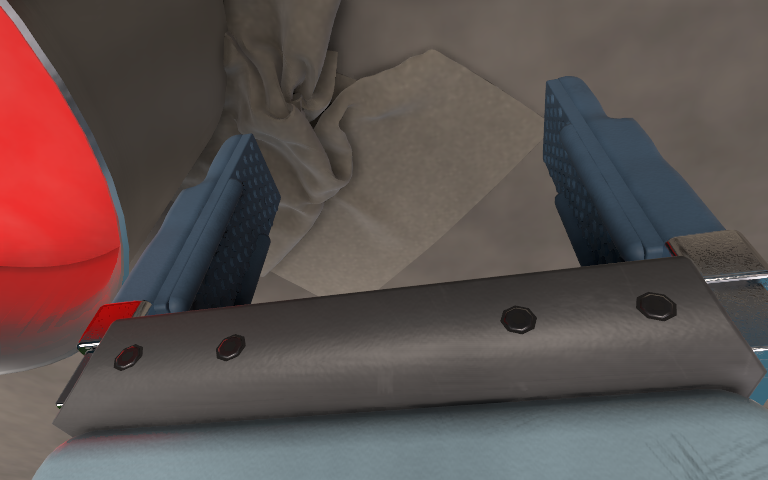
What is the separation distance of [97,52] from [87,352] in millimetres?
101

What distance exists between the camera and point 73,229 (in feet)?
0.803

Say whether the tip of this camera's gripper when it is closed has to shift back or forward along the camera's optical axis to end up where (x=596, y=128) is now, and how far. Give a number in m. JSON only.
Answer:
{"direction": "back", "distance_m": 0.043}

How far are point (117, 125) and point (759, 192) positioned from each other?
0.391 metres

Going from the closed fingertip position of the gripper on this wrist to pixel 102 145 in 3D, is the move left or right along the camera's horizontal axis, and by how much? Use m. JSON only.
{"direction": "left", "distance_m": 0.091}

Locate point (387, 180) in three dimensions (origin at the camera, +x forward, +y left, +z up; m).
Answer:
(0.313, -0.002, 0.042)

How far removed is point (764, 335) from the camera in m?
0.063

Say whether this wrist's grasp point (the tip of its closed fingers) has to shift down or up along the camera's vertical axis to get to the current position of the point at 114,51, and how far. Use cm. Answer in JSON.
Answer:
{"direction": "up", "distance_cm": 3.0}

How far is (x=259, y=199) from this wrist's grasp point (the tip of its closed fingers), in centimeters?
5.1

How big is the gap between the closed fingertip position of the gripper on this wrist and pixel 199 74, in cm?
12.2

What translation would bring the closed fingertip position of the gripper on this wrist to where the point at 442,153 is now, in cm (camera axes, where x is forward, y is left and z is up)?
(14.7, -3.4, 2.6)

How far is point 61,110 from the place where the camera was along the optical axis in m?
0.196

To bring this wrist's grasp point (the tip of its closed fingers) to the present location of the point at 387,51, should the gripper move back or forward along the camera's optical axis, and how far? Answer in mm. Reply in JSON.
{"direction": "forward", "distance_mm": 104}

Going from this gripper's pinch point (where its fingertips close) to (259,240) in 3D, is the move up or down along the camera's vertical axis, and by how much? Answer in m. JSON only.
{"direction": "down", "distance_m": 0.033}

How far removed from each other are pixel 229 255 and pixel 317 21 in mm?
155

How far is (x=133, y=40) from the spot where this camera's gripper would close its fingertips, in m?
0.102

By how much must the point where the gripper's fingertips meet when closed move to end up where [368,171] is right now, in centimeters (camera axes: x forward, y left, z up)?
(15.8, 1.6, 1.6)

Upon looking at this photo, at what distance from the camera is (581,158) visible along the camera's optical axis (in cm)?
10.3

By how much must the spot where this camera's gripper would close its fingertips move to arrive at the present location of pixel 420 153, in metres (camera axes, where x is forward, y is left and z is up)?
(0.147, -0.020, 0.026)

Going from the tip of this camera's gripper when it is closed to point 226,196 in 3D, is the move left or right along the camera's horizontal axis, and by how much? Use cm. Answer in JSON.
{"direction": "left", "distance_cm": 4.9}
